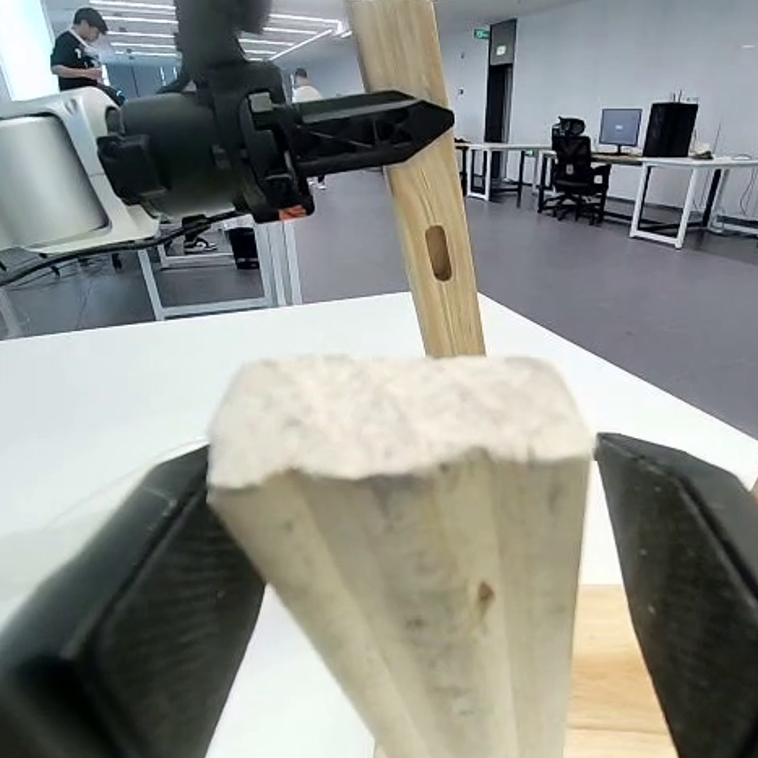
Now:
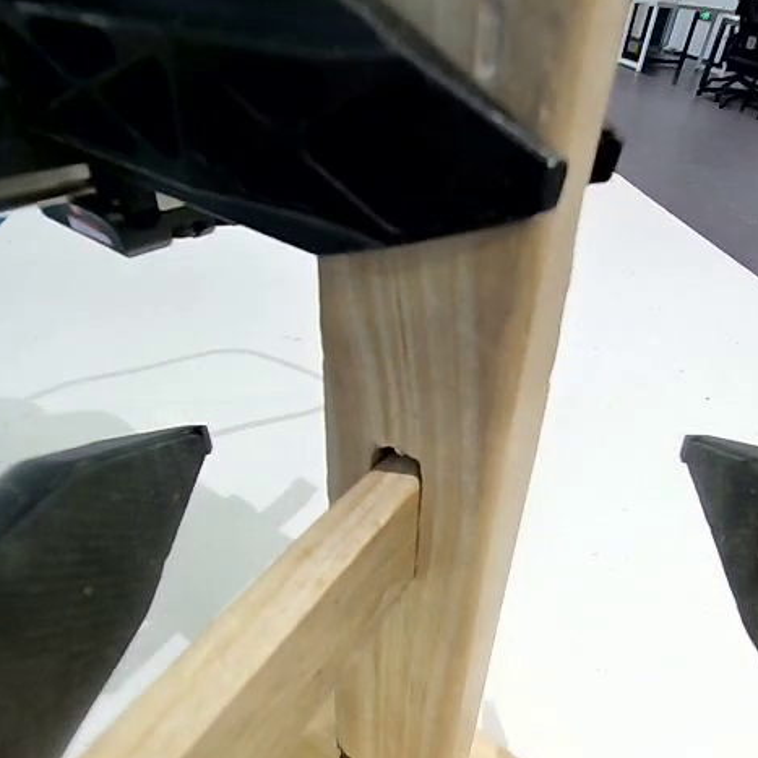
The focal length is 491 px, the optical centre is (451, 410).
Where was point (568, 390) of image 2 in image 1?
hidden
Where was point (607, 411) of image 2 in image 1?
hidden
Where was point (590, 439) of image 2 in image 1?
hidden
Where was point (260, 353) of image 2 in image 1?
hidden
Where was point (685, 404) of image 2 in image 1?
hidden
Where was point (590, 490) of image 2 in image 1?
hidden
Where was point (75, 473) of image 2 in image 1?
on the gripper
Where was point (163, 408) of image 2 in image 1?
hidden
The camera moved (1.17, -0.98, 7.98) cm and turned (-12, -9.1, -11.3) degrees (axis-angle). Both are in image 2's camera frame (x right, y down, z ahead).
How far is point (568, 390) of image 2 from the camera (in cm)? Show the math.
Match in image 1: hidden, so can't triangulate
Estimated depth ≈ 29.6 cm
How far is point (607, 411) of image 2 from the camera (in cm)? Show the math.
Match in image 1: hidden, so can't triangulate
Estimated depth ≈ 28.6 cm
